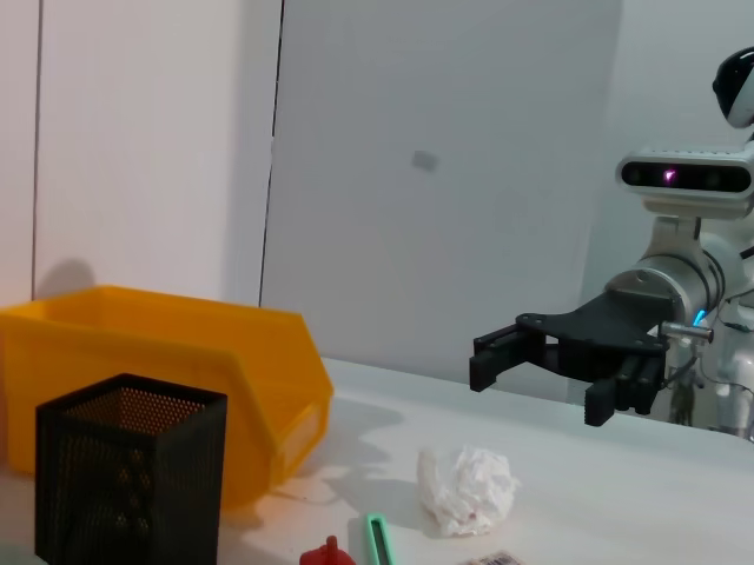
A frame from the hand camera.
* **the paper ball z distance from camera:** 51 cm
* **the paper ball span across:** 7 cm
